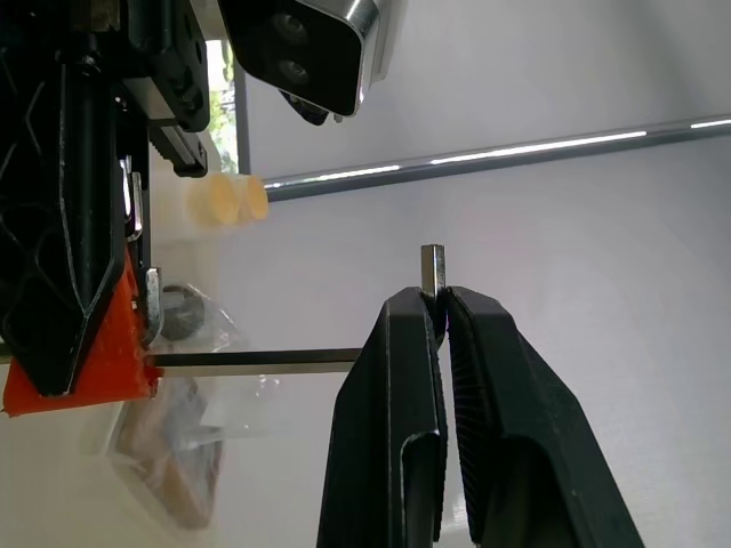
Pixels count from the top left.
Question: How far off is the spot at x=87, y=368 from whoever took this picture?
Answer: 0.098 m.

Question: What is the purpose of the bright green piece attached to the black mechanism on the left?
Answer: The piece attached to the black mechanism on the left is orange-red, not green.

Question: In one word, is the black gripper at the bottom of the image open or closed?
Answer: Closed

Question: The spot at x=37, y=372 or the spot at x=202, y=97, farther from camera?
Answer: The spot at x=202, y=97.

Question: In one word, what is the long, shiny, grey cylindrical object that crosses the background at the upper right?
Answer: Rod

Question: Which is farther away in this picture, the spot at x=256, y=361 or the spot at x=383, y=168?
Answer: The spot at x=383, y=168.

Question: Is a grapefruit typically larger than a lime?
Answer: Yes, a grapefruit is typically larger than a lime.

